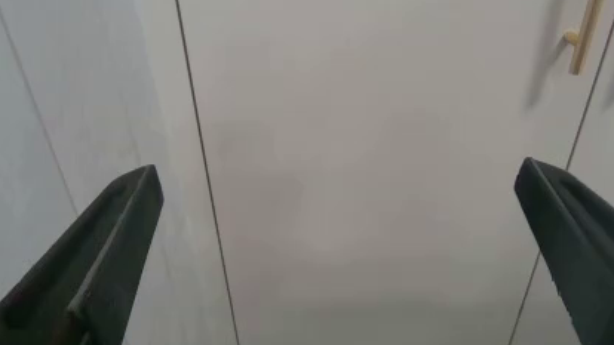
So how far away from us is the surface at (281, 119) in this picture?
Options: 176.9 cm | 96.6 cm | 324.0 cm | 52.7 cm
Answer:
52.7 cm
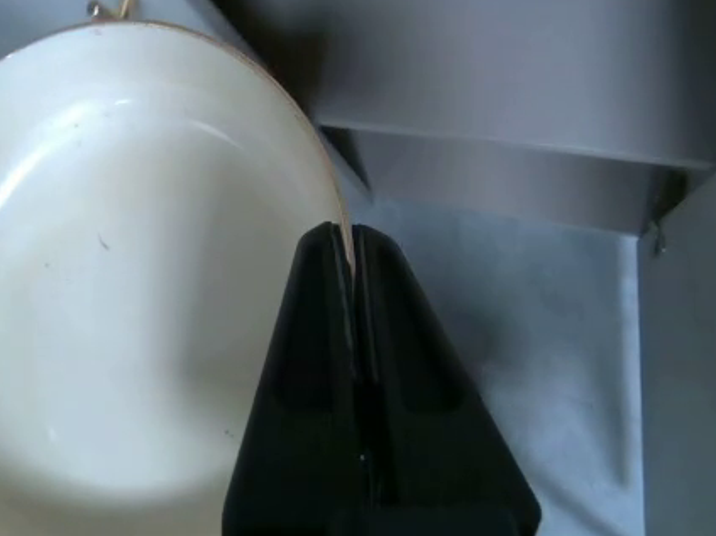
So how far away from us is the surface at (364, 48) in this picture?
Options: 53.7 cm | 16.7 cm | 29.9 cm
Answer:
53.7 cm
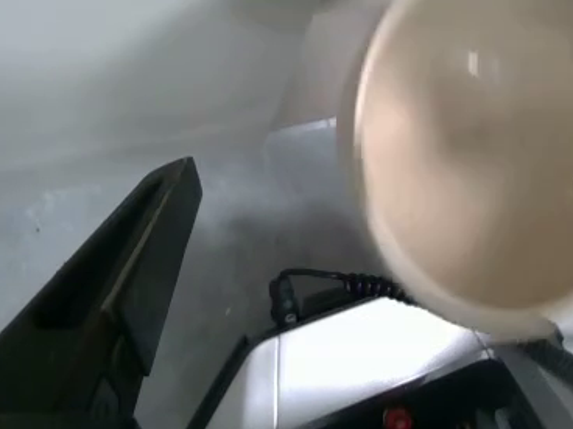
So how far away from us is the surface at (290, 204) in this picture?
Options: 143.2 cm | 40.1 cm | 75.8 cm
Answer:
75.8 cm
